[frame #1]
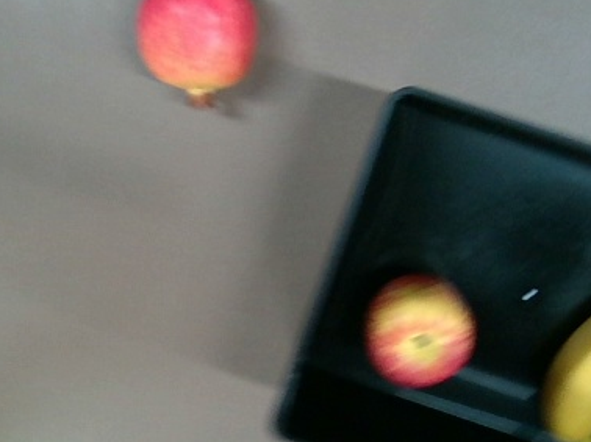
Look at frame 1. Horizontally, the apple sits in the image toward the right.
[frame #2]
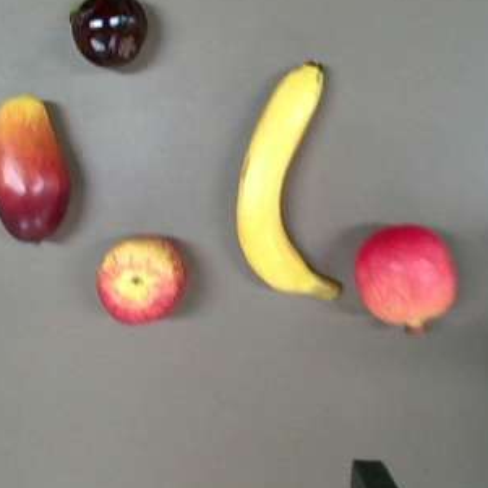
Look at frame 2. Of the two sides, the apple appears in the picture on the left.
